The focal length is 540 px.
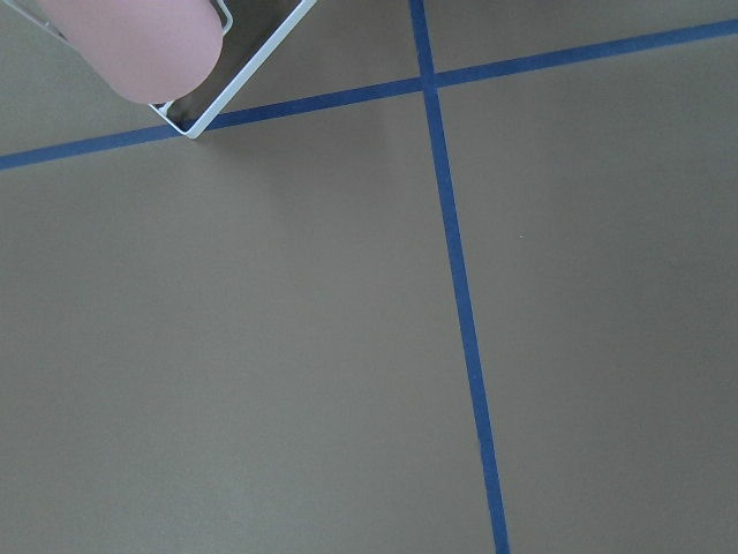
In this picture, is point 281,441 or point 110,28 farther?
point 281,441

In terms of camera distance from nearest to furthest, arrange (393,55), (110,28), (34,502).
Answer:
(110,28)
(393,55)
(34,502)

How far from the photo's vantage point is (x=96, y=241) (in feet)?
1.27

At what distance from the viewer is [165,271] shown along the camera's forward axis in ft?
1.26

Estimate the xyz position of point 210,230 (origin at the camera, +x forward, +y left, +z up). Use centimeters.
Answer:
(38.2, 11.3, 3.6)

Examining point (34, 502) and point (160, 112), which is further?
point (34, 502)

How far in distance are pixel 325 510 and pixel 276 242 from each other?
19.4 centimetres

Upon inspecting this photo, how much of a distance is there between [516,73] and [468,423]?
24.2 centimetres

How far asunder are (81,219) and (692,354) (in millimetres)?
438

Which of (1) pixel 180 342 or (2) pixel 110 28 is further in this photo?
(1) pixel 180 342

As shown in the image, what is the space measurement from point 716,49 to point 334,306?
12.15 inches

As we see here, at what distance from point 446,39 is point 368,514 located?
0.34 metres

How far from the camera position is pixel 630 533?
36.8 centimetres

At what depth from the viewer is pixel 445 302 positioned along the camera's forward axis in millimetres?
372

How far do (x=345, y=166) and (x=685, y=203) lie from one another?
9.08 inches

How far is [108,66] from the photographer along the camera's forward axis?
0.938 ft

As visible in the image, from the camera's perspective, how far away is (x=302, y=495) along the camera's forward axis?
383 millimetres

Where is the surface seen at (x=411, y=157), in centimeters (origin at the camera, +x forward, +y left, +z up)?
(37.1, -2.9, 8.5)

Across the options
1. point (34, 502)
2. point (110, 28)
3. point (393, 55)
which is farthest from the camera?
point (34, 502)

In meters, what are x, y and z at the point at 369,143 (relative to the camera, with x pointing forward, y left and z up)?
(0.373, 0.000, 0.095)

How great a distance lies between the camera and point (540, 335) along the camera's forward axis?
36.8cm

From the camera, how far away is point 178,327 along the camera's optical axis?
15.19 inches

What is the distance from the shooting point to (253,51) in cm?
37.5
